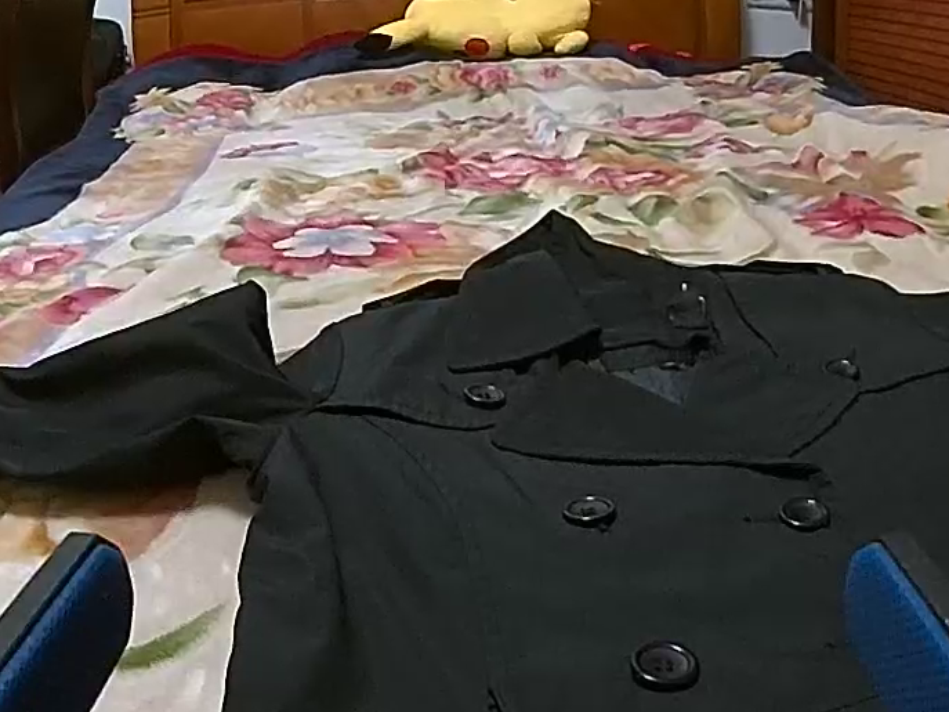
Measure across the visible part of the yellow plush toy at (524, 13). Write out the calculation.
Actual span ≈ 37.4 cm
Opposite edges: (404, 13), (591, 13)
Apparent span = 591 − 404 = 187 px
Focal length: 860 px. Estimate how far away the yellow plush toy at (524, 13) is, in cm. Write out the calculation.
Depth = focal length × actual span / apparent span = 860 × 37.4 / 187 = 172.0 cm
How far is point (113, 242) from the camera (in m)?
0.806
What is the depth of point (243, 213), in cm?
81.7
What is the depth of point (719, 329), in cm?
52.7
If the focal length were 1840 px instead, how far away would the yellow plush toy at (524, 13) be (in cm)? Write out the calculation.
Depth = focal length × actual span / apparent span = 1840 × 37.4 / 187 = 368.0 cm
